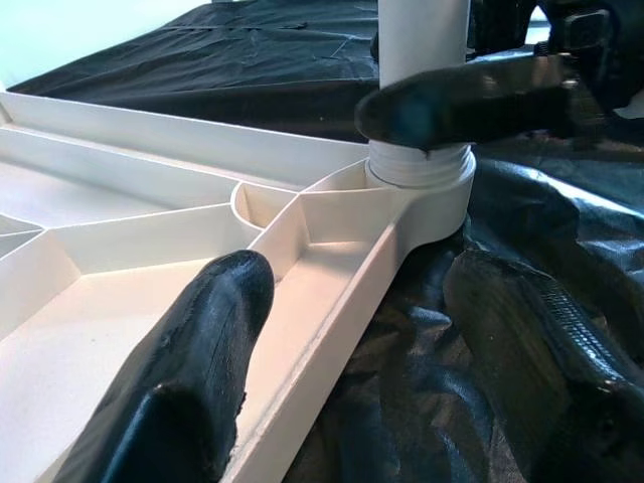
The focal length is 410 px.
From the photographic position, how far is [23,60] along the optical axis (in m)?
0.546

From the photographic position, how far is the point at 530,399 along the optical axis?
67 mm

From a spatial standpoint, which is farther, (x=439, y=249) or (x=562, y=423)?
(x=439, y=249)

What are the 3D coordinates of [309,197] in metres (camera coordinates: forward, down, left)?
(0.189, -0.020, 0.008)

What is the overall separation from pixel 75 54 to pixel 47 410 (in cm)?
61.9

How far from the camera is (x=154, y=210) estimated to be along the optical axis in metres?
0.249

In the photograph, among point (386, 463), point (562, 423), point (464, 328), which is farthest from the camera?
point (386, 463)

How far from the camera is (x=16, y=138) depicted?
0.312m

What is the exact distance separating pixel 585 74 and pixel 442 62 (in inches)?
2.01

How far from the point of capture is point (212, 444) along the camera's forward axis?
0.064 meters

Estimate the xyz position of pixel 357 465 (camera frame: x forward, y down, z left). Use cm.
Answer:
(13.5, 7.4, -1.0)

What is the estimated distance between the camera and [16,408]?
169 mm

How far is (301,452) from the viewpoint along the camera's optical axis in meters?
0.140

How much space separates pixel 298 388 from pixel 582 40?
0.498 feet

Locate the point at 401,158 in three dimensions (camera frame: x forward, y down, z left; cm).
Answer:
(18.0, -3.6, -3.3)

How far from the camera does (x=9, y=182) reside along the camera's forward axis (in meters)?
0.316

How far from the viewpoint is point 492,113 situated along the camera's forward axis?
14.0 centimetres

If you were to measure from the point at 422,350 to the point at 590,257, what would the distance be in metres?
0.094

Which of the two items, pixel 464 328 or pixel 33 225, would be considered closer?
pixel 464 328

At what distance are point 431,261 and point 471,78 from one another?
3.47 inches

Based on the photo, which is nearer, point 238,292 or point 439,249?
point 238,292

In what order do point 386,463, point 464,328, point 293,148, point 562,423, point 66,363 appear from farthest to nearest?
point 293,148, point 66,363, point 386,463, point 464,328, point 562,423

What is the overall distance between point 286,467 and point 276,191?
0.118 m
